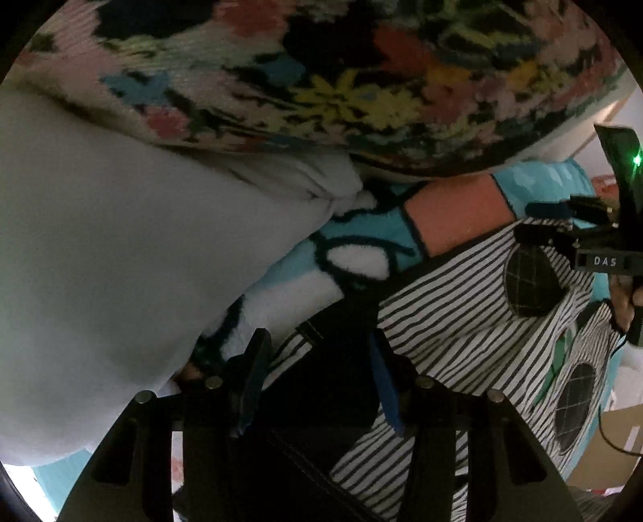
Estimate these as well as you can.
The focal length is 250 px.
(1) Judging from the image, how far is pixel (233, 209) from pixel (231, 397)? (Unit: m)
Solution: Roughly 0.066 metres.
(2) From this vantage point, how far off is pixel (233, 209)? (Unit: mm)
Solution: Close to 83 millimetres.
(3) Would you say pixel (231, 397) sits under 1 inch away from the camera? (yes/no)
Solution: No.
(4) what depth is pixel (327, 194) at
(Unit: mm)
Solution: Roughly 129 millimetres.
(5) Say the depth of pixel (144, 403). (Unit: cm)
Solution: Maybe 6.0 centimetres.
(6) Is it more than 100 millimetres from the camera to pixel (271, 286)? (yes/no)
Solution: Yes.
